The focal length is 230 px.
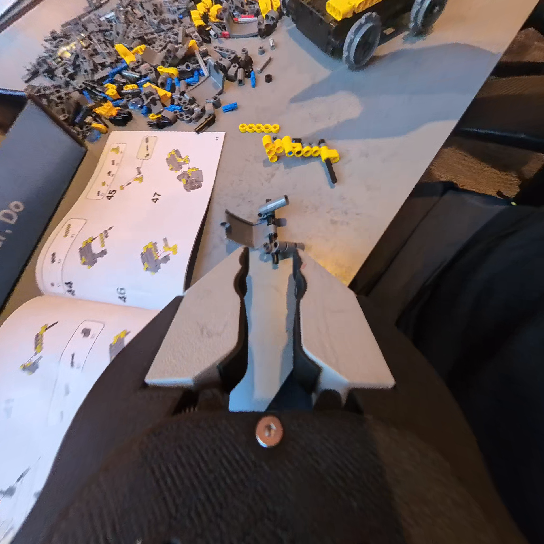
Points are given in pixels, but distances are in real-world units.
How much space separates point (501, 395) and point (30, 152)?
38.9cm

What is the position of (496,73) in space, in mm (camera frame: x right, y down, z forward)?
(898, -792, 911)

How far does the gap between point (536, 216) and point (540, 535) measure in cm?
24.9

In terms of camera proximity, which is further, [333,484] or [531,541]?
[531,541]

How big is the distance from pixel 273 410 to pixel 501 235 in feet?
0.876

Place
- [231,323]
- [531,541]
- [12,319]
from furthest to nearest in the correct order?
[12,319], [531,541], [231,323]

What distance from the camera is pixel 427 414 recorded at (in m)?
0.056

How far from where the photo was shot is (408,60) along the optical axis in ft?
0.768

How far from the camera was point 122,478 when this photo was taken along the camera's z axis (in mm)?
43

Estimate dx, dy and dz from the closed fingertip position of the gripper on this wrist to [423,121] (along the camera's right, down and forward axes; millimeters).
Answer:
(140, -124, 58)

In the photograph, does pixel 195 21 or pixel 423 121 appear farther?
pixel 195 21

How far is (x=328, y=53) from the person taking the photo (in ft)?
0.782

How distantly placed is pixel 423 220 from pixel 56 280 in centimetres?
37.3

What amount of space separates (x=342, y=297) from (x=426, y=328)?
16.7 cm

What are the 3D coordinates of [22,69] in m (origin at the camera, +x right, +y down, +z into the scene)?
(-0.318, -0.259, 0.292)

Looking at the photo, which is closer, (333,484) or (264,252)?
(333,484)

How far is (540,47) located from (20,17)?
6.122ft

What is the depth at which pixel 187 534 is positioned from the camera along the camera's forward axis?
38mm

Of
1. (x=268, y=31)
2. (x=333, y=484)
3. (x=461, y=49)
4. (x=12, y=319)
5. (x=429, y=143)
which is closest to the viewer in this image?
(x=333, y=484)

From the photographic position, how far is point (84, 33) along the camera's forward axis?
279 mm

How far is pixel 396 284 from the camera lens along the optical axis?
26.9 cm

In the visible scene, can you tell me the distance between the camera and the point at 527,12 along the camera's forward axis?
0.236 m

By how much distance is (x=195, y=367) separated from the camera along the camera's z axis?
67 mm

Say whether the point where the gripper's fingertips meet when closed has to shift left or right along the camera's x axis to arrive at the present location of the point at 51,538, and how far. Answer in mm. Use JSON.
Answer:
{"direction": "left", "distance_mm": 36}

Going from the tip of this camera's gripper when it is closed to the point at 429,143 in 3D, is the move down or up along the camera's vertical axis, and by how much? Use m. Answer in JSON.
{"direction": "up", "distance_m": 0.100}

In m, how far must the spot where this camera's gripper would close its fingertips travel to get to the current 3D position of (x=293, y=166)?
0.103

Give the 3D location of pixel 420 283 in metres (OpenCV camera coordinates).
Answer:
(0.169, 0.013, 0.260)
